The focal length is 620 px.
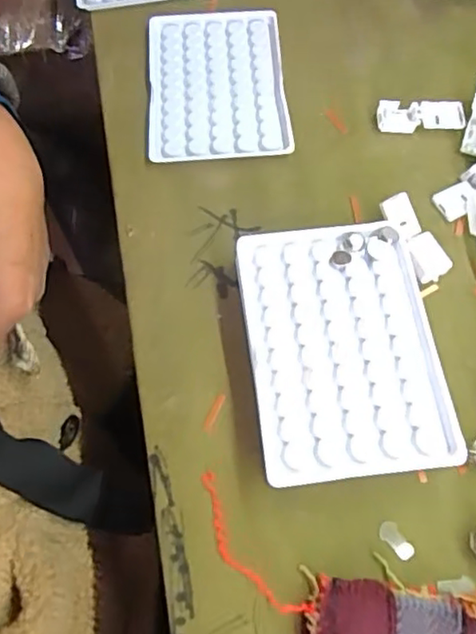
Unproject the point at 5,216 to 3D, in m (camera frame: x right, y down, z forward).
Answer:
(-0.119, -0.052, 0.312)

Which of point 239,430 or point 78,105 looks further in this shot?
point 78,105

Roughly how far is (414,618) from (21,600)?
189mm

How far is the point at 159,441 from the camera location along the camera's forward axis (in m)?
0.339

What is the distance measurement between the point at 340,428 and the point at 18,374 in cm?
20.0

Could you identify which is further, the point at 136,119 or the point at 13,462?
the point at 136,119

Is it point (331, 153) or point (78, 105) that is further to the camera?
point (78, 105)

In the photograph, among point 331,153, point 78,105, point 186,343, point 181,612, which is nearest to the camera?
point 181,612

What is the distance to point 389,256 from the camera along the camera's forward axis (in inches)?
13.69

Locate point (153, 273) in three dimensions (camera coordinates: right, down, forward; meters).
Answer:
(-0.050, -0.028, 0.371)

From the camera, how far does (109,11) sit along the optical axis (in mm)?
438

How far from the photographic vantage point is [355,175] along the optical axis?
0.397 metres

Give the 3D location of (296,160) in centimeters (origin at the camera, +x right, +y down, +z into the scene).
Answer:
(3.8, -10.3, 39.5)

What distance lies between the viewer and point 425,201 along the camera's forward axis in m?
0.387

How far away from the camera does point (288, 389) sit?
12.79 inches

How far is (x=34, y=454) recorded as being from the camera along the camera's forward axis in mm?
341

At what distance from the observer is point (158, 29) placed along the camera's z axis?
42.5 centimetres

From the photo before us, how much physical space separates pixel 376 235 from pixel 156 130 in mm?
161

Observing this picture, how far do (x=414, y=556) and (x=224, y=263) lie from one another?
17.8cm

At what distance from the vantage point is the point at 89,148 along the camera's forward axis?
108.2 centimetres

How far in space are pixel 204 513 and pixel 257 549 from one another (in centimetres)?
3.0

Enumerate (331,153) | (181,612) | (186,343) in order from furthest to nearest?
1. (331,153)
2. (186,343)
3. (181,612)

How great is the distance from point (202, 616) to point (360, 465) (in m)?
0.100
